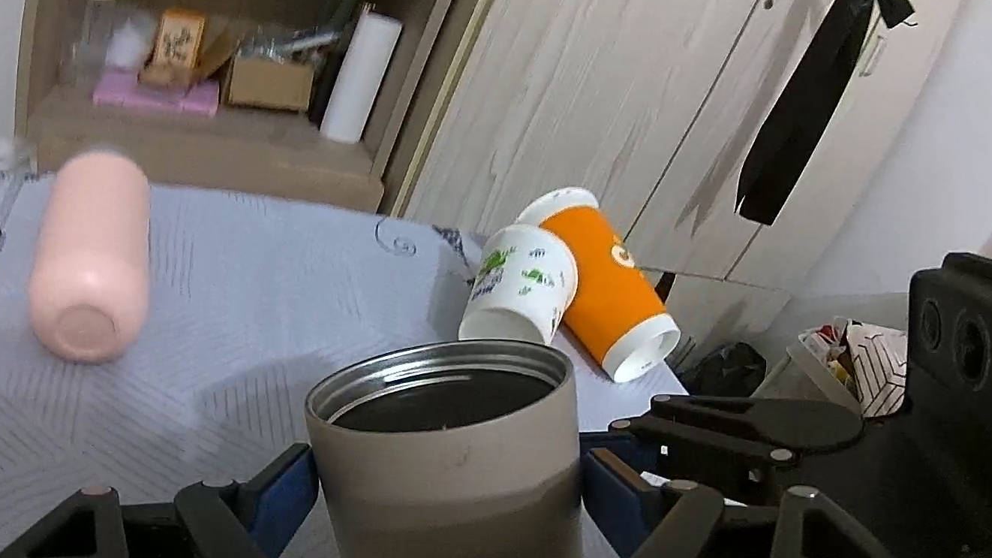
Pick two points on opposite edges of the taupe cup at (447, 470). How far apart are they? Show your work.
Physical size ≈ 6.2 cm
Opposite edges: (322, 485), (579, 455)
Size in the image = √((579 - 322)² + (485 - 455)²) = 259 px
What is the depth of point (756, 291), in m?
1.188
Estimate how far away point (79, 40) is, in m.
0.564
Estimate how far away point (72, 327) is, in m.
0.202
